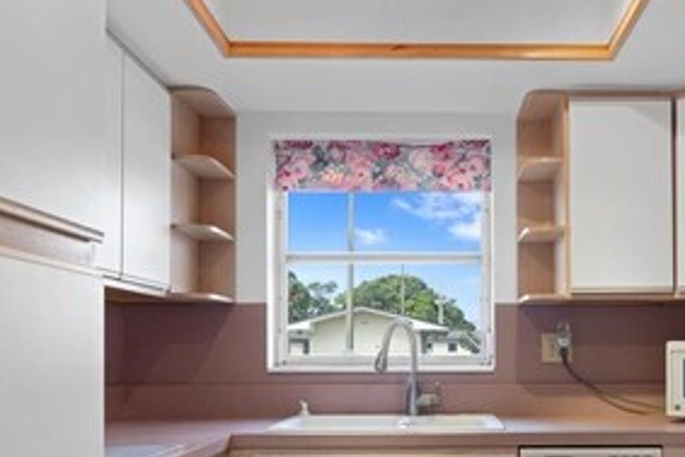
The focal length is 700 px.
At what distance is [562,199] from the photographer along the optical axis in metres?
2.58

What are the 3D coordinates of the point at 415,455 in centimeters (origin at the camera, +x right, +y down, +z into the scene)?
(23, 73, 215)

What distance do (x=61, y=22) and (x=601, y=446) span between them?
1.79 meters

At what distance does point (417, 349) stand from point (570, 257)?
707 millimetres

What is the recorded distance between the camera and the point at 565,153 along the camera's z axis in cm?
253

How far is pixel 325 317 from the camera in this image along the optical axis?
2996 millimetres

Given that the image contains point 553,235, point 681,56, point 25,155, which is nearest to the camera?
point 25,155

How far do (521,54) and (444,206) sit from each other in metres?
0.84

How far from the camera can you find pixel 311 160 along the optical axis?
302 centimetres

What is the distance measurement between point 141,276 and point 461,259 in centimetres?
129

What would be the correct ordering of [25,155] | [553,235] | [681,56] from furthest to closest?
[553,235], [681,56], [25,155]

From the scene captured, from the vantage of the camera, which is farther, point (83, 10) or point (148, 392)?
point (148, 392)

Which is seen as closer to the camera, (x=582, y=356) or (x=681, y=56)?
(x=681, y=56)

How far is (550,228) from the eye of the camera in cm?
255

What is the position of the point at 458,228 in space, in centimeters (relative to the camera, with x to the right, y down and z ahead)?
(51, 1, 298)

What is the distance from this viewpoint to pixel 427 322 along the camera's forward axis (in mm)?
2915

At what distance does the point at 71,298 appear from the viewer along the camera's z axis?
1.22m

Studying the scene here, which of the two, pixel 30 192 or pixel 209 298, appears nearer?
pixel 30 192

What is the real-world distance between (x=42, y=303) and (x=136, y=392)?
6.23 ft

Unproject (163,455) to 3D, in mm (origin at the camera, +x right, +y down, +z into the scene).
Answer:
(-437, 573, 1762)

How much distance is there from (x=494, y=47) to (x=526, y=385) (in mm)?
1306

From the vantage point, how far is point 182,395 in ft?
9.50

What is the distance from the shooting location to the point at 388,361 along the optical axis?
2819 mm
